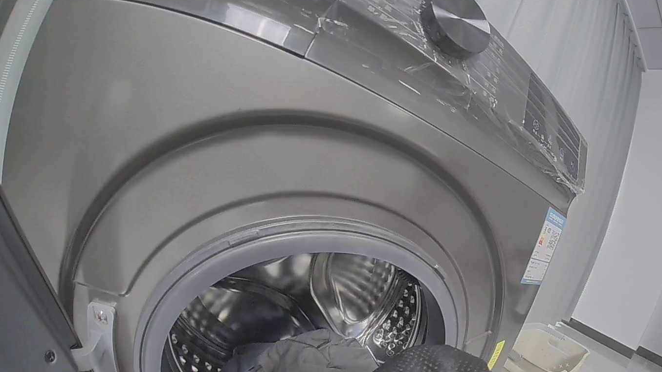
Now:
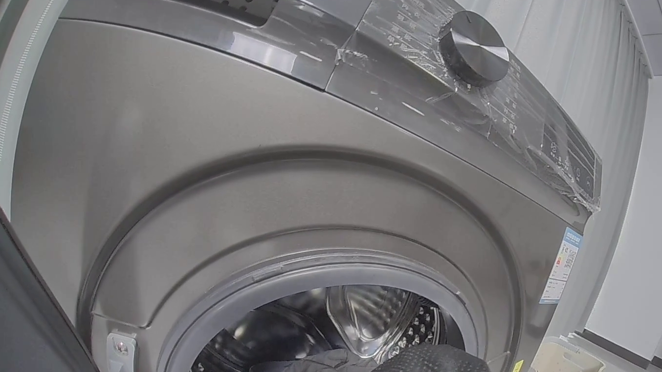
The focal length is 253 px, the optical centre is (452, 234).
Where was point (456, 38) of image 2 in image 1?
[437, 10]
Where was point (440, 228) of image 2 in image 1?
[419, 200]
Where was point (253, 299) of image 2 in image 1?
[229, 264]
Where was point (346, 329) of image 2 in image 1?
[331, 312]
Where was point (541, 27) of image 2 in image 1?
[535, 15]
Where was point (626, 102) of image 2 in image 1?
[618, 94]
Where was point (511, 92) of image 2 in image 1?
[493, 66]
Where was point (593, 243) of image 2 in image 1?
[581, 235]
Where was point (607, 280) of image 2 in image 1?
[594, 270]
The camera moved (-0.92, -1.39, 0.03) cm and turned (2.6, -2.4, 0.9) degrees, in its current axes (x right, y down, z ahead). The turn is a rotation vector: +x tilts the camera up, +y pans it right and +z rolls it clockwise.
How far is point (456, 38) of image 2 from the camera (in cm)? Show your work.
Match in image 1: (437, 10)
Lens distortion: too large to triangulate
Depth by eye ≈ 14.2 cm
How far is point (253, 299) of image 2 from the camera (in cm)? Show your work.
Match in image 1: (229, 264)
Lens distortion: too large to triangulate
Depth by eye ≈ 13.0 cm
